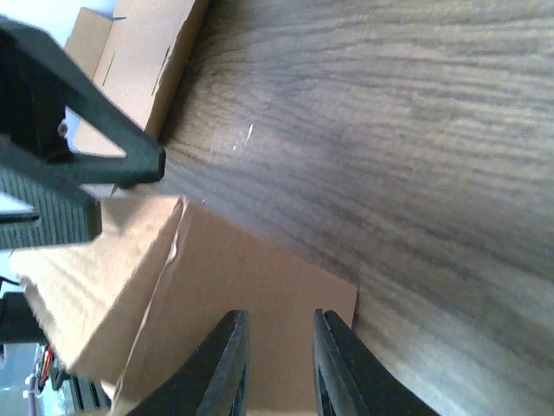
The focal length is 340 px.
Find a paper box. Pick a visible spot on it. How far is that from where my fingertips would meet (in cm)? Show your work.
Where the fingertips would meet: pixel (281, 330), depth ≈ 9.5 cm
Paper box: pixel (125, 302), depth ≈ 8.7 cm
Forward = object depth - fingertip depth = 8.7 - 9.5 = -0.8 cm
Right of the fingertips ≈ -4.0 cm
Down from the fingertips ≈ -1.0 cm
Straight-line distance = sqrt(forward^2 + right^2 + down^2) = sqrt((-0.8)^2 + (-4.0)^2 + (-1.0)^2) = 4.2 cm
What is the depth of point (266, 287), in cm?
11.5
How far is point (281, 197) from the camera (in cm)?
19.8
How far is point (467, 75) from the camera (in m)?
0.136
